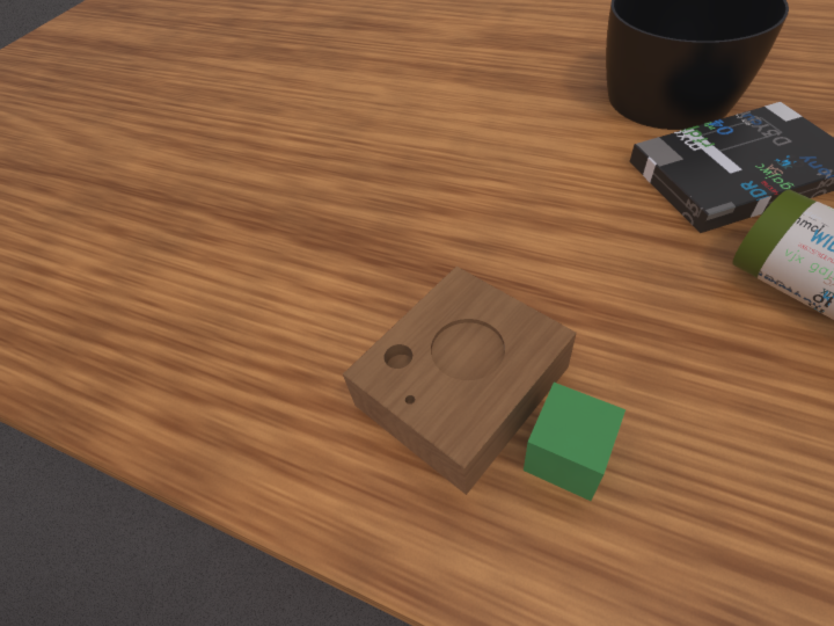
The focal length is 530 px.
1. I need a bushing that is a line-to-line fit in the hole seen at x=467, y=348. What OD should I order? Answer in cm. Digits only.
3.6
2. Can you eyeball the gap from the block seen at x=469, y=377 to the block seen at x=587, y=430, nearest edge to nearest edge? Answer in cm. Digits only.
0.6
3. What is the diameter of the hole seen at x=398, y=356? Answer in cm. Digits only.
1.4
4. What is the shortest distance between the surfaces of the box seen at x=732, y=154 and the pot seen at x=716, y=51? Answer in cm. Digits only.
1.0
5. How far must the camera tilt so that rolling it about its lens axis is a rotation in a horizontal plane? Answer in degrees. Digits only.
38
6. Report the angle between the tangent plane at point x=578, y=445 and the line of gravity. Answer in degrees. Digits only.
90
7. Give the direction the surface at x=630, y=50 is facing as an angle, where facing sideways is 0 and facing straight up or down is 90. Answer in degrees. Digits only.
3
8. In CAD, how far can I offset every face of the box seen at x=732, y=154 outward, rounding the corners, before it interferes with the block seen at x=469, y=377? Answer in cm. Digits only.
13.6
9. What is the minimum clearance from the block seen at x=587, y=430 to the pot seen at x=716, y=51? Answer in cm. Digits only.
25.7
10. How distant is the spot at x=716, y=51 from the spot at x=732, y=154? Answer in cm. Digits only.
6.7
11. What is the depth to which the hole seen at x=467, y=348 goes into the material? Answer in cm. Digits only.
0.3
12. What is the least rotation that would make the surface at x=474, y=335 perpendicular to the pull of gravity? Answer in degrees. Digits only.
0
